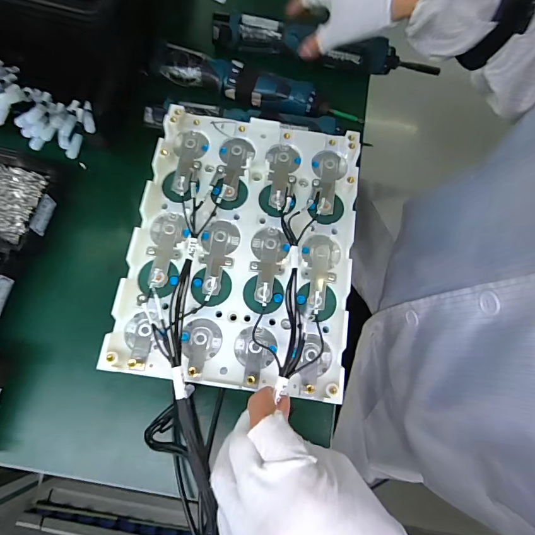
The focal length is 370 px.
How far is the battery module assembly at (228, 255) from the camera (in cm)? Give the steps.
Endpoints: (257, 118), (219, 387)
Real size: about 21.9 cm
Apparent size = sqrt((257 - 219)^2 + (387 - 118)^2) = 272 px
Depth = focal length * real size / apparent size = 370 * 21.9 / 272 = 29.8 cm
